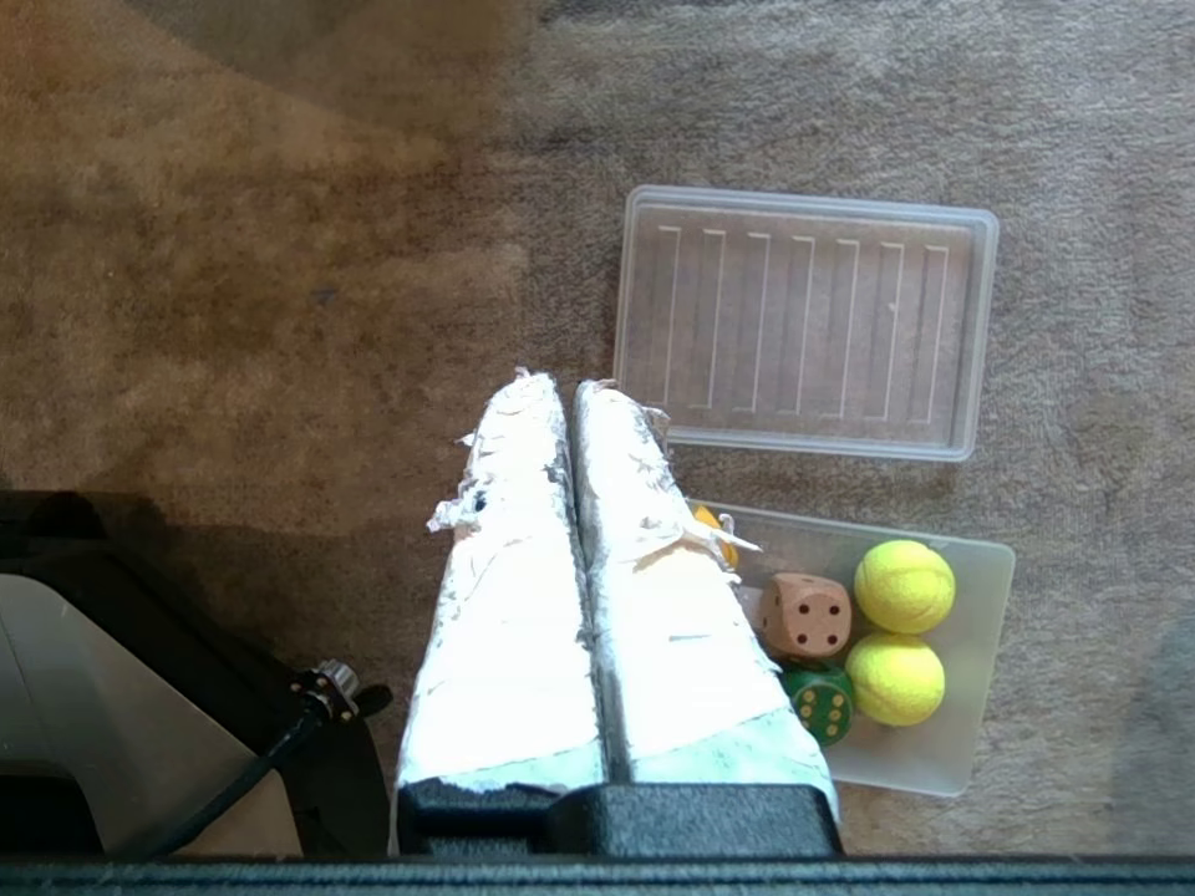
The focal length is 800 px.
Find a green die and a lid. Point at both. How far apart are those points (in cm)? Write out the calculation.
Green die: pixel (817, 686), depth ≈ 56.7 cm
Lid: pixel (806, 303), depth ≈ 59.4 cm
Offset in the image plane ≈ 27.9 cm
Depth offset = 59.4 − 56.7 = 2.7 cm
Distance = √(offset in the image plane² + depth offset²) = √(27.9² + 2.7²) = 28.0 cm
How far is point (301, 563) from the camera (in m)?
0.621
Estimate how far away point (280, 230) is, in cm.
59.9
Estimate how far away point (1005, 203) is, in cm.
59.0
